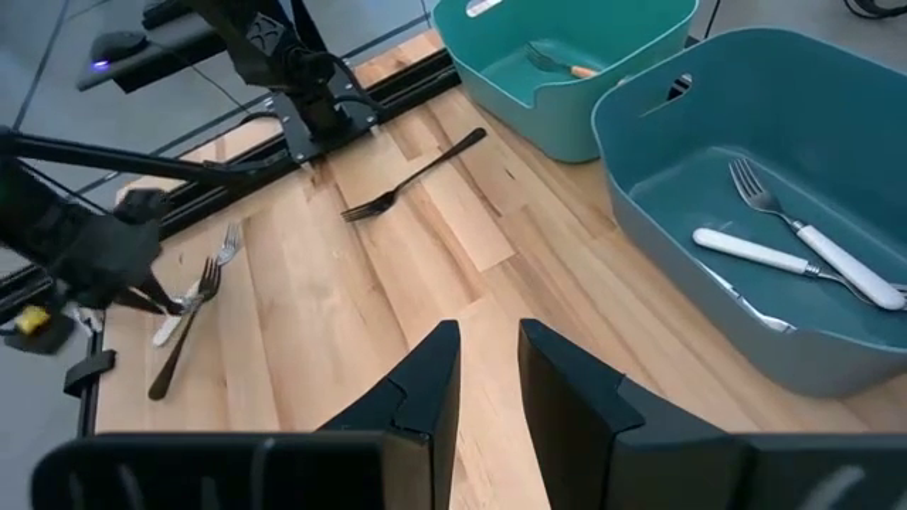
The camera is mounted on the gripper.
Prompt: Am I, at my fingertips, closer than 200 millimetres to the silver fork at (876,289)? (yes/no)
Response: no

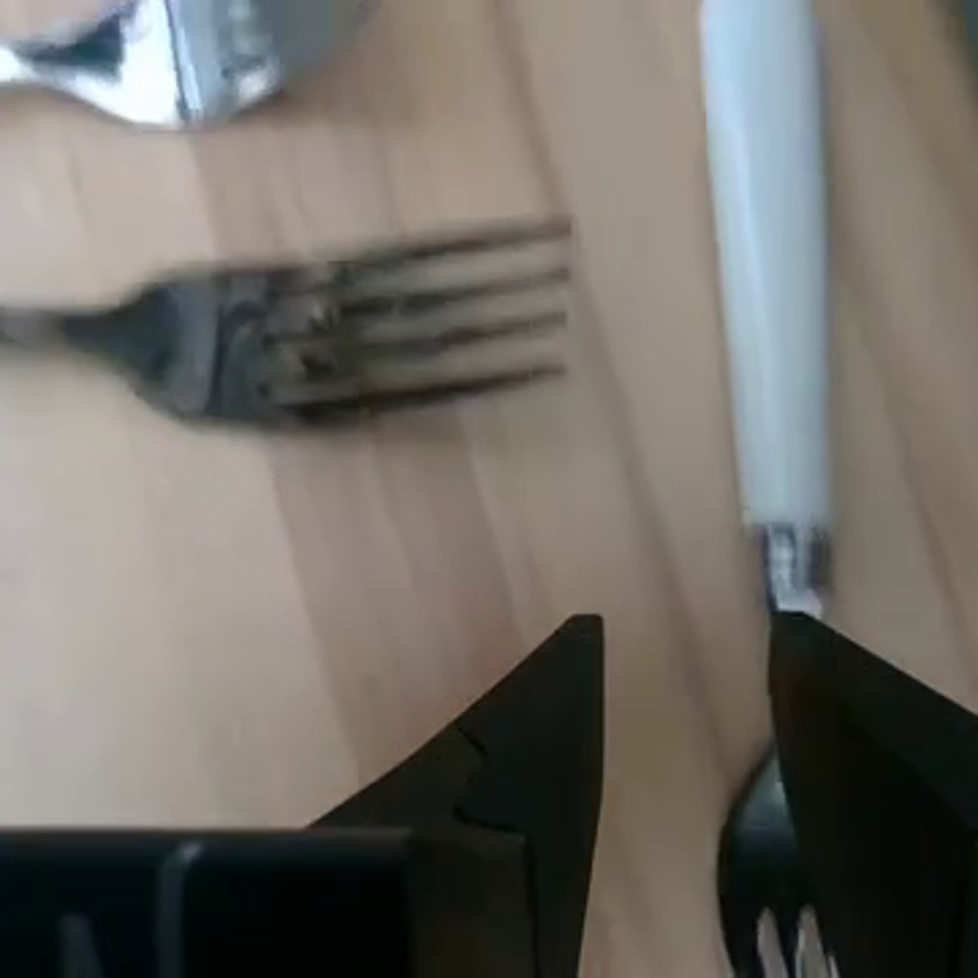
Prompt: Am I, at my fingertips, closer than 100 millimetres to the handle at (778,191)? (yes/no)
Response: yes

